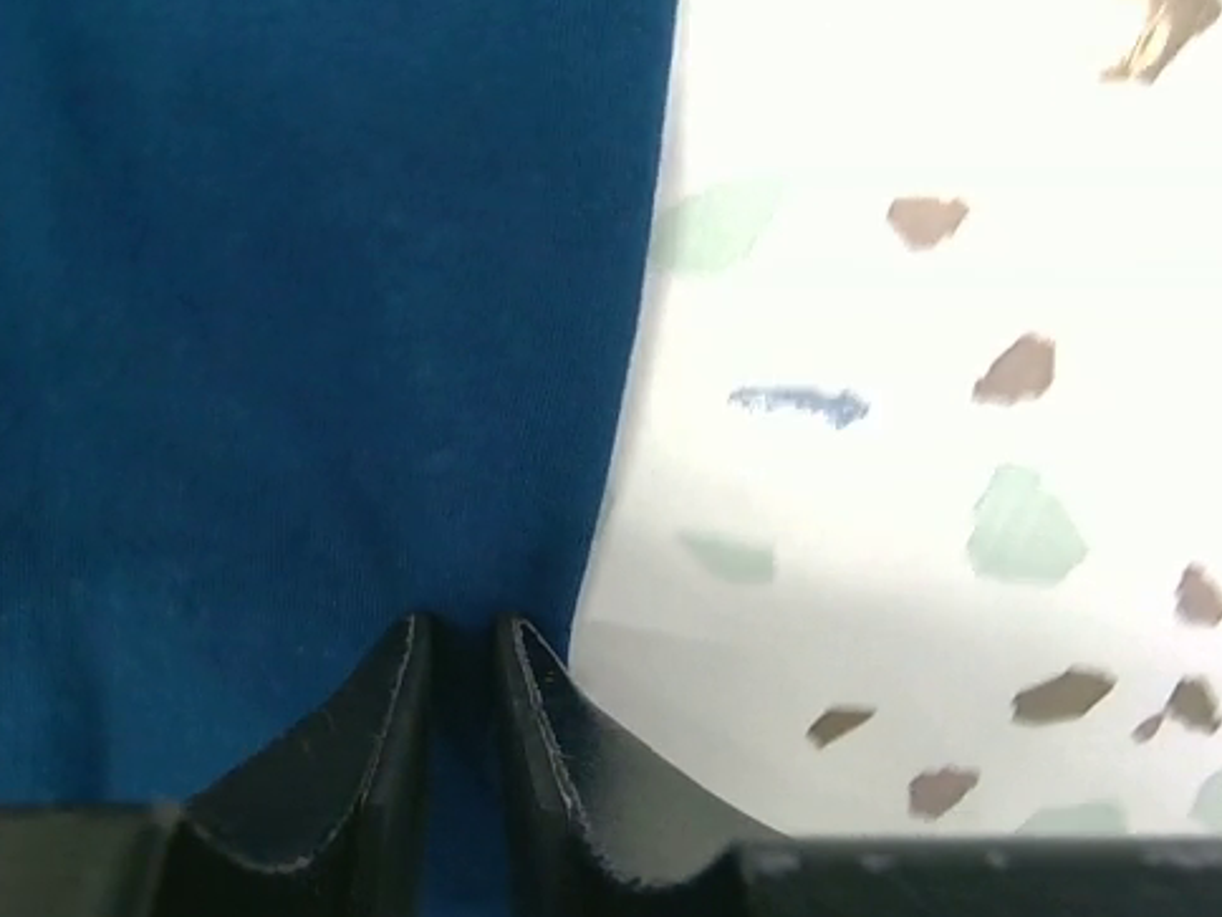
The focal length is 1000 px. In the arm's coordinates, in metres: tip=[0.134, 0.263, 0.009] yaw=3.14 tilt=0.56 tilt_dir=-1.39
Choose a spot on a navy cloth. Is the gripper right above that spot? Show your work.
Navy cloth: pixel (142, 276)
Where the gripper would land: (460, 645)
Offset right in the image ≈ -0.043 m
Offset up in the image ≈ 0.054 m
Image right, in the arm's axes = (cos(yaw), sin(yaw)) = (cos(3.14), sin(3.14)) = (-1.000, 0.002)
Image up, in the arm's axes = (-sin(yaw), cos(yaw)) = (-0.002, -1.000)
Move = offset right × image right + offset up × image up = -0.043 × (-1.000, 0.002) + 0.054 × (-0.002, -1.000) = (0.043, -0.054) m
New position = tip + move = (0.134, 0.263) + (0.043, -0.054) = (0.177, 0.209) m
Length of the move = √(0.043² + (-0.054)²) = 0.069 m
Lined up (within 0.02 m)? 0.069 ≥ 0.02, so no
